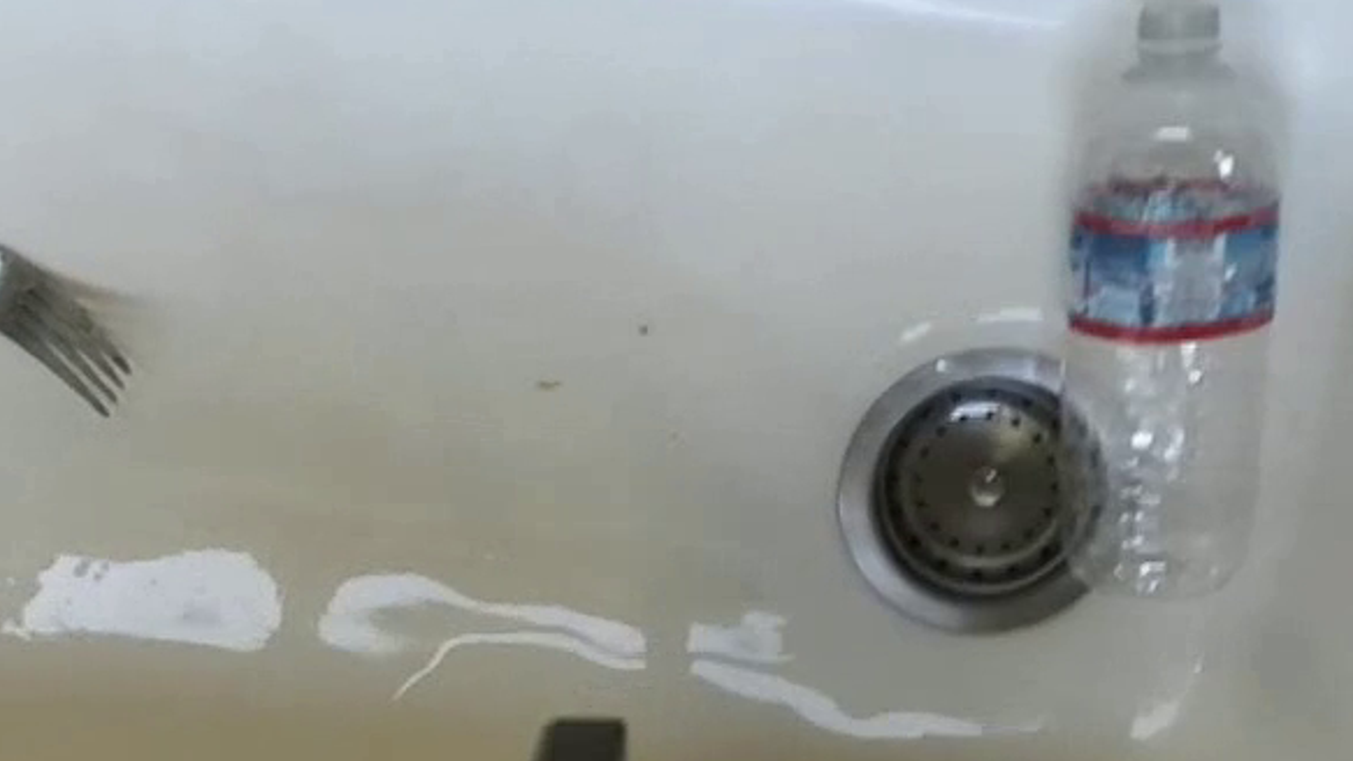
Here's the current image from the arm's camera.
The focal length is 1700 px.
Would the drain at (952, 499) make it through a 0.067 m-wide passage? nope
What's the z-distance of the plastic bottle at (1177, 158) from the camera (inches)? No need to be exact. approx. 21 in
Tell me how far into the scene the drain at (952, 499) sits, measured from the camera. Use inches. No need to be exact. approx. 25 in
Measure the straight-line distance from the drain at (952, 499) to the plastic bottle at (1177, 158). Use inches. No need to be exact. approx. 6 in
